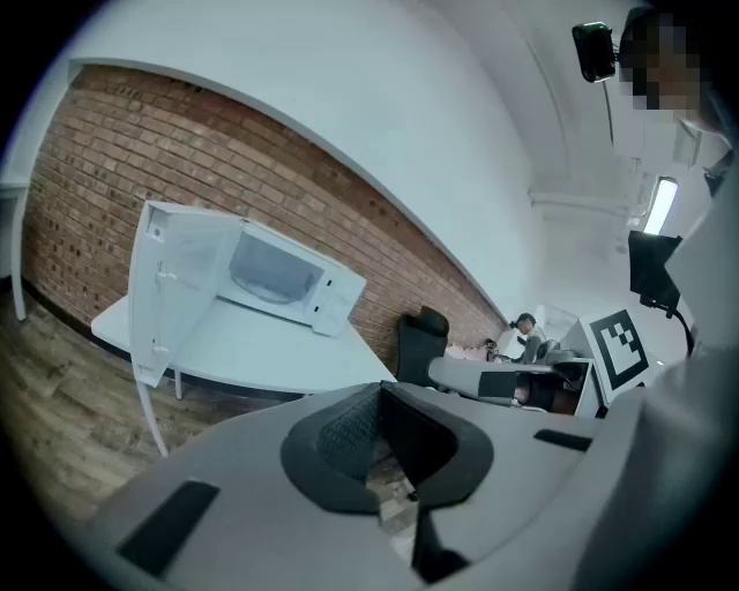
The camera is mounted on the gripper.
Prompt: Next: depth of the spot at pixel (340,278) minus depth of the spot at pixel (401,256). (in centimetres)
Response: I'd say -51.0 cm.

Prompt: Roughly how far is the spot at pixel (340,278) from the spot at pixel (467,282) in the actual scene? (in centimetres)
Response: That's roughly 135.9 cm.

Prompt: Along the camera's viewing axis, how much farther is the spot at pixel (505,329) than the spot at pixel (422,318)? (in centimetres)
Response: Roughly 135.9 cm.

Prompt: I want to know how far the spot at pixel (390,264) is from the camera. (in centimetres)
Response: Estimated at 107.0 cm.

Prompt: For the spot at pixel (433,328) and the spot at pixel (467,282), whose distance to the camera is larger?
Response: the spot at pixel (467,282)

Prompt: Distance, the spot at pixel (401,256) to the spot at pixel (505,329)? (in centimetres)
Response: 265.8 cm

